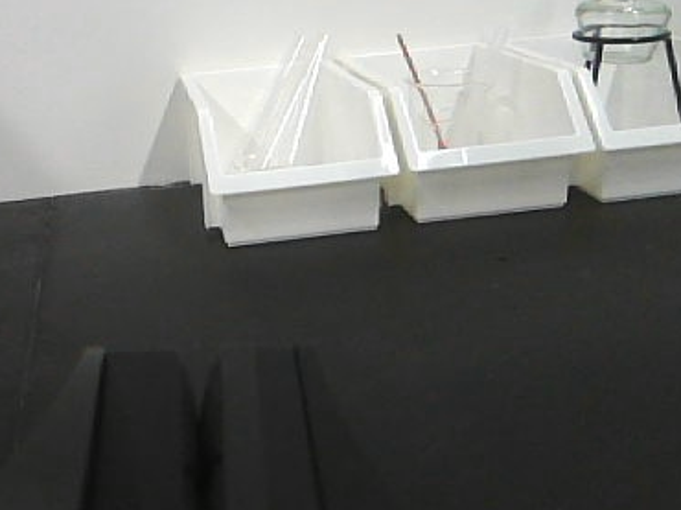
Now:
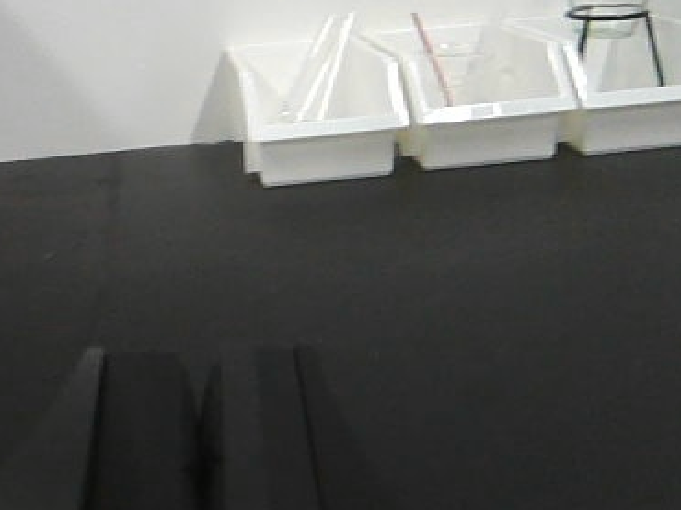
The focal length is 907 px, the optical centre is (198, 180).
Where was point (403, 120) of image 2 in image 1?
[393, 167]
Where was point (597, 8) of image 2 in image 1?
[609, 28]
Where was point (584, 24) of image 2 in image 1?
[595, 48]
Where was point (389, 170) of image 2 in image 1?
[375, 224]
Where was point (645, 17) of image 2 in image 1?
[665, 39]
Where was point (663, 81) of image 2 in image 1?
out of view
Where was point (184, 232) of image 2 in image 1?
[129, 314]
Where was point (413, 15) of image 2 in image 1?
[398, 37]
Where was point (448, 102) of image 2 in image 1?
[440, 141]
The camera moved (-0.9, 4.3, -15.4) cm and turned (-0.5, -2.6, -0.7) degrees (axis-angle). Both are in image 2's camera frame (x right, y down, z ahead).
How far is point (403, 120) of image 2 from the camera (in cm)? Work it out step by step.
Same point in image 1: (393, 167)
Lens distortion: small
With the camera's turn undone = (393, 167) rotated by (0.5, 2.6, 0.7) degrees = (437, 162)
Parallax in y = 162 - 120 = 42 px
Pixels from centre = 162 - 180 = -18 px
Depth = (focal length × move down - pixels from centre × move ahead) / parallax = (907 × 4.3 - (-18) × (-15.4)) / 42 = (3900.1 - 277.2) / 42 = 3622.9 / 42 = 86.3 cm
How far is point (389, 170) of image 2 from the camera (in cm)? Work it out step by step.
Same point in image 1: (375, 224)
Lens distortion: small
With the camera's turn undone = (375, 224) rotated by (0.5, 2.6, 0.7) degrees = (418, 219)
Parallax in y = 219 - 170 = 49 px
Pixels from centre = 219 - 180 = 39 px
Depth = (focal length × move down - pixels from centre × move ahead) / parallax = (907 × 4.3 - 39 × (-15.4)) / 49 = (3900.1 - (-600.6)) / 49 = 4500.7 / 49 = 91.9 cm
